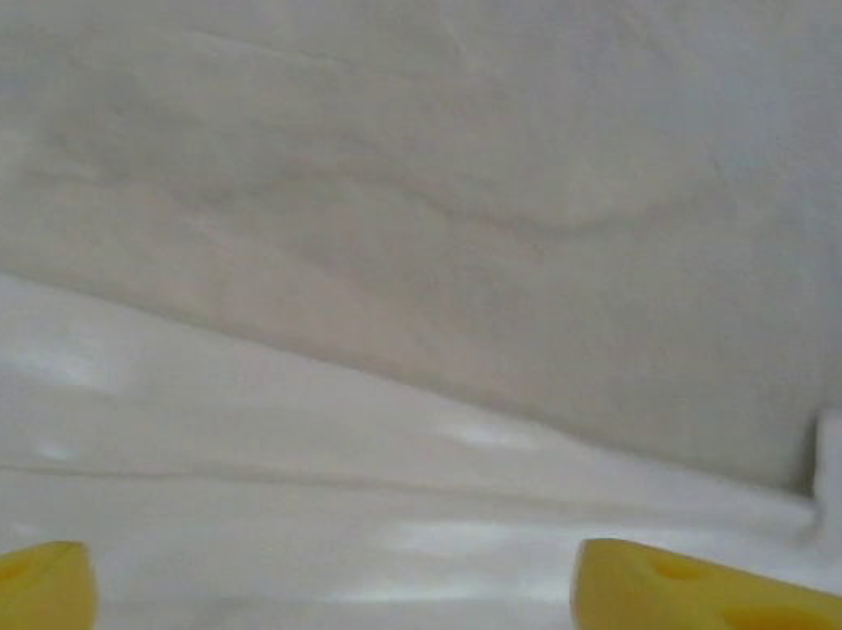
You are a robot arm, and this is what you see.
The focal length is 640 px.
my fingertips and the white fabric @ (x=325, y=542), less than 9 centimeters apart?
no

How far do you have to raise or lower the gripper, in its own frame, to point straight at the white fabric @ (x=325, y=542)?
down: 10.2 centimeters

